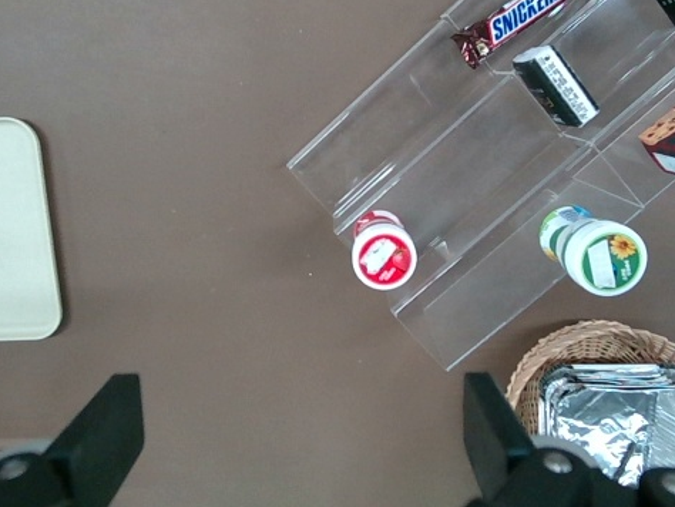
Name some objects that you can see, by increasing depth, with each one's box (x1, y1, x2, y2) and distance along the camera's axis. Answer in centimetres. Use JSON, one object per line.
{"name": "small black box", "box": [513, 46, 598, 127], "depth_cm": 43.1}
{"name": "white red cup", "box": [352, 211, 417, 291], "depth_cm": 43.8}

